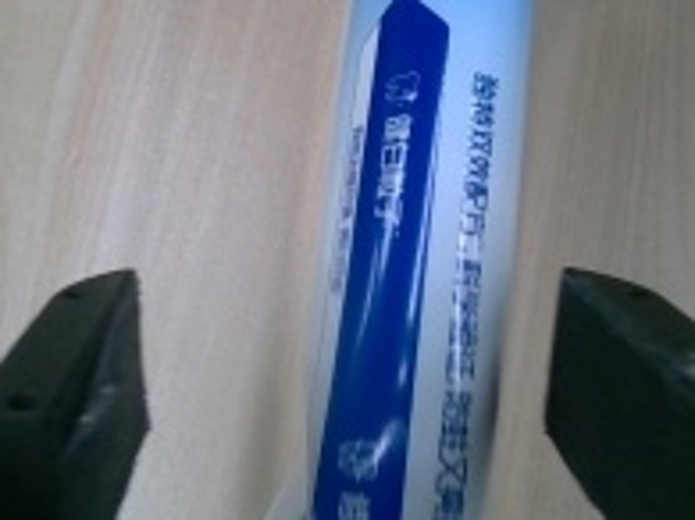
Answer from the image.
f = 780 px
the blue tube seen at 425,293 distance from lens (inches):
3
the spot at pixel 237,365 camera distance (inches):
7
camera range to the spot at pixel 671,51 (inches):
8
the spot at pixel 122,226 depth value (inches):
7
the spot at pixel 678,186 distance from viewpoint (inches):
8
